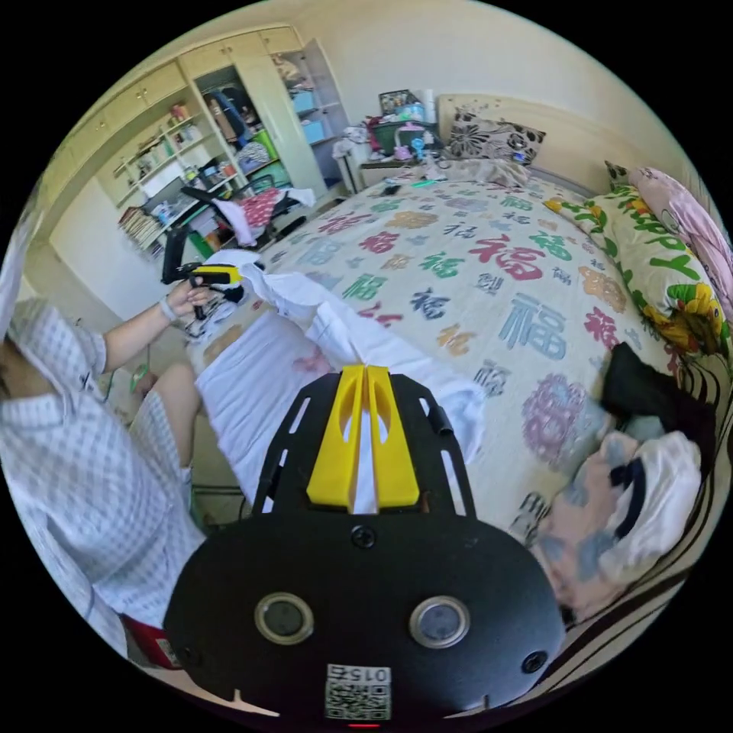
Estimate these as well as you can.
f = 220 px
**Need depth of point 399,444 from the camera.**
7.4 centimetres

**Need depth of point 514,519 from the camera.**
24.3 centimetres

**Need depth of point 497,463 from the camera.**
29.1 centimetres

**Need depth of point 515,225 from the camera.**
57.0 centimetres

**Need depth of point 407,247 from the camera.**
60.0 centimetres

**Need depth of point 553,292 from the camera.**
40.4 centimetres

